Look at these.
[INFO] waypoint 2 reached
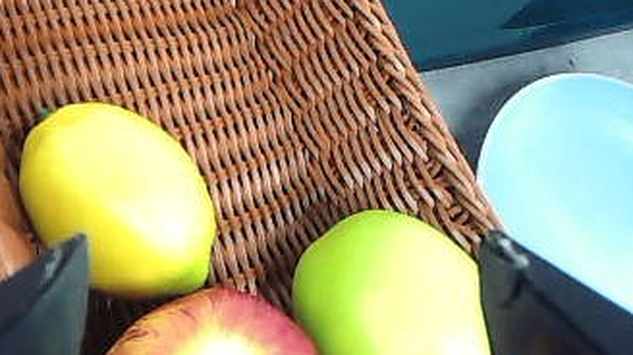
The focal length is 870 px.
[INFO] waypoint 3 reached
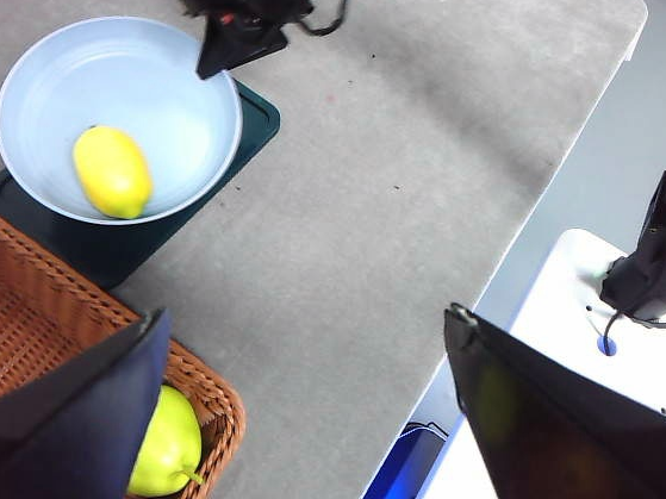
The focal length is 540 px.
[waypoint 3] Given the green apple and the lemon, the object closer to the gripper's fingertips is the green apple.
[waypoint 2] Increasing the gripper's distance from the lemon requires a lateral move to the right.
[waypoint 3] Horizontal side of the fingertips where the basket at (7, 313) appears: left
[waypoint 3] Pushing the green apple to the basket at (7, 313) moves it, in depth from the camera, farther
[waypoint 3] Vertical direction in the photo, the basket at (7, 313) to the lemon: up.
